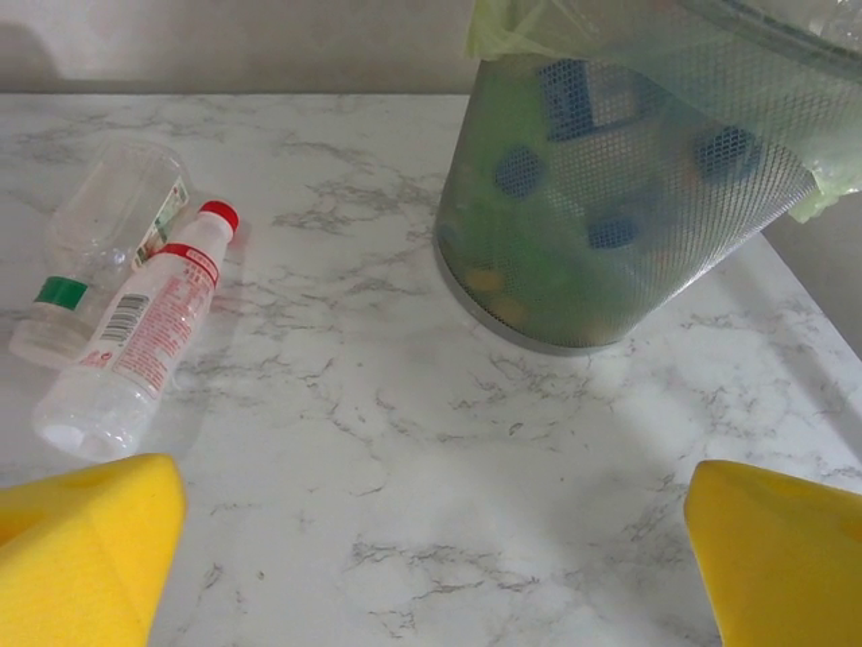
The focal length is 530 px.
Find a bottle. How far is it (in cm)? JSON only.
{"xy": [97, 411], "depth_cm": 27.9}
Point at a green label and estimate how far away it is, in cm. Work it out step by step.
Position in the image: (63, 293)
Edge pixels: (42, 287), (81, 297)
Apparent size = √((81 - 42)² + (297 - 287)²) = 40 px
Physical size ≈ 2.4 cm
Distance from the camera = focal length × physical size / apparent size = 530 × 2.4 / 40 = 31.8 cm
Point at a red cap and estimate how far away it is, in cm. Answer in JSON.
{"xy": [217, 208], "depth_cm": 40.1}
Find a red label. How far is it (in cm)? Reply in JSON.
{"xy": [193, 255], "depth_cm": 35.8}
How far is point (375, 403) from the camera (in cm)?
38.4
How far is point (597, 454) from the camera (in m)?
0.408
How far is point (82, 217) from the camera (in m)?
0.355
